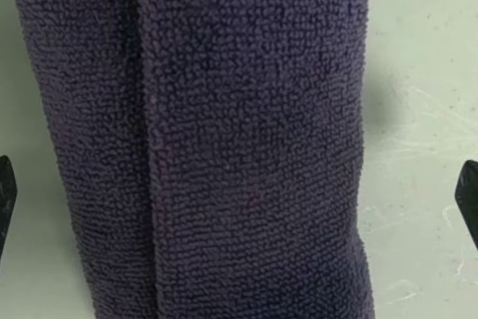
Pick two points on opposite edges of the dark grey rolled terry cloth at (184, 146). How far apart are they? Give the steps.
Physical span ≈ 6.1 cm
Endpoints: (53, 149), (361, 143)
Apparent span = √((361 − 53)² + (149 − 143)²) = 308 px
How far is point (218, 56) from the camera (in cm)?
9.7
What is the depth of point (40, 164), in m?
0.146
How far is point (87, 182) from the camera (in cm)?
11.4
